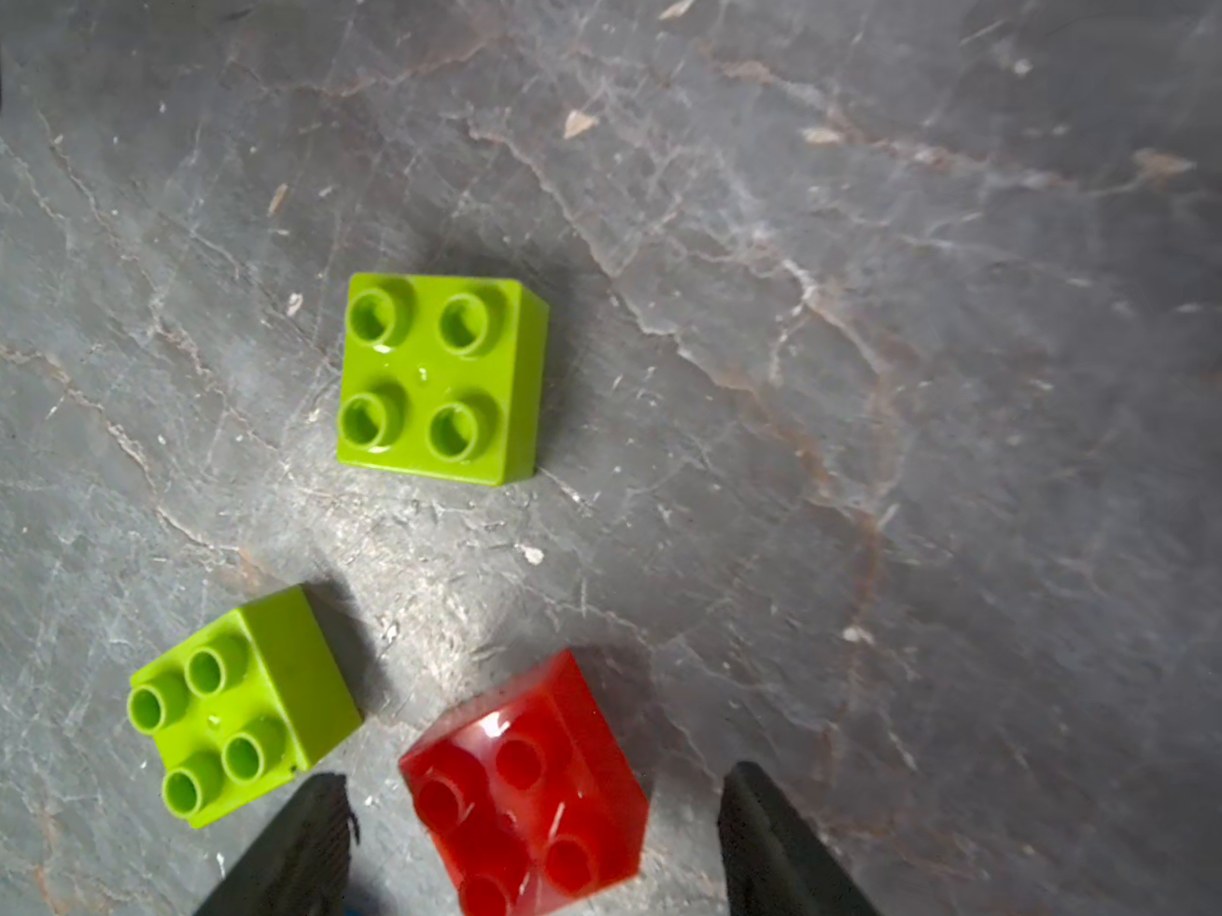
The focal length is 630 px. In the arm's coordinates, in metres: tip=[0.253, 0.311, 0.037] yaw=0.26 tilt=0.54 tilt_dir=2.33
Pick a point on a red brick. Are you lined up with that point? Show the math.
Red brick: at (522, 802)
Where the gripper would land: (540, 811)
Offset right in the picture ≈ -0.003 m
Offset up in the picture ≈ 0.001 m
Picture right, in the arm's axes = (cos(yaw), sin(yaw)) = (cos(0.26), sin(0.26)) = (0.966, 0.257)
Picture up, in the arm's axes = (-sin(yaw), cos(yaw)) = (-0.257, 0.966)
Move = offset right · picture right + offset up · picture up = -0.003 · (0.966, 0.257) + 0.001 · (-0.257, 0.966) = (-0.003, 0.000) m
Goal = tip + move = (0.253, 0.311) + (-0.003, 0.000) = (0.250, 0.311) m
Length of the move = √((-0.003)² + 0.000²) = 0.003 m
Lined up (within 0.02 m)? 0.003 < 0.02, so yes
